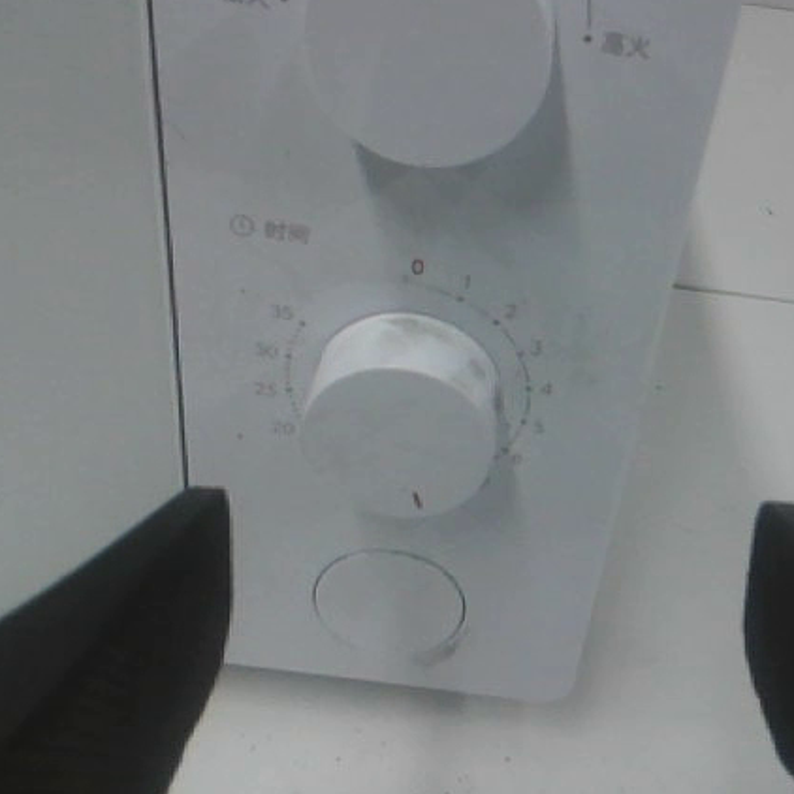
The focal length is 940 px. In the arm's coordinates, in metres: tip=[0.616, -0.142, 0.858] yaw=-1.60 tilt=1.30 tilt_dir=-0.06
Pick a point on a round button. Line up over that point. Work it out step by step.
Round button: pixel (388, 604)
Spot straight below the gripper: below the picture
Offset right in the picture ≈ -0.014 m
Offset up in the picture ≈ 0.059 m
Picture right, in the arm's axes = (cos(yaw), sin(yaw)) = (cos(-1.60), sin(-1.60)) = (-0.029, -1.000)
Picture up, in the arm's axes = (-sin(yaw), cos(yaw)) = (1.000, -0.029)
Move = offset right × picture right + offset up × picture up = -0.014 × (-0.029, -1.000) + 0.059 × (1.000, -0.029) = (0.059, 0.012) m
New position = tip + move = (0.616, -0.142) + (0.059, 0.012) = (0.675, -0.130) m
Length of the move = √(0.059² + 0.012²) = 0.060 m
Already lined up (within 0.02 m)? 0.060 ≥ 0.02, so no
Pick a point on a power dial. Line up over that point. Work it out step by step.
Power dial: pixel (429, 29)
Spot straight below the gripper: below the picture
Offset right in the picture ≈ -0.017 m
Offset up in the picture ≈ 0.057 m
Picture right, in the arm's axes = (cos(yaw), sin(yaw)) = (cos(-1.60), sin(-1.60)) = (-0.029, -1.000)
Picture up, in the arm's axes = (-sin(yaw), cos(yaw)) = (1.000, -0.029)
Move = offset right × picture right + offset up × picture up = -0.017 × (-0.029, -1.000) + 0.057 × (1.000, -0.029) = (0.057, 0.015) m
New position = tip + move = (0.616, -0.142) + (0.057, 0.015) = (0.673, -0.127) m
Length of the move = √(0.057² + 0.015²) = 0.059 m
Already lined up (within 0.02 m)? 0.059 ≥ 0.02, so no
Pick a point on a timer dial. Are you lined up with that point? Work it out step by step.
Timer dial: pixel (403, 418)
Spot straight below the gripper: below the picture
Offset right in the picture ≈ -0.014 m
Offset up in the picture ≈ 0.049 m
Picture right, in the arm's axes = (cos(yaw), sin(yaw)) = (cos(-1.60), sin(-1.60)) = (-0.029, -1.000)
Picture up, in the arm's axes = (-sin(yaw), cos(yaw)) = (1.000, -0.029)
Move = offset right × picture right + offset up × picture up = -0.014 × (-0.029, -1.000) + 0.049 × (1.000, -0.029) = (0.049, 0.013) m
New position = tip + move = (0.616, -0.142) + (0.049, 0.013) = (0.665, -0.129) m
Length of the move = √(0.049² + 0.013²) = 0.051 m
Lined up (within 0.02 m)? 0.051 ≥ 0.02, so no
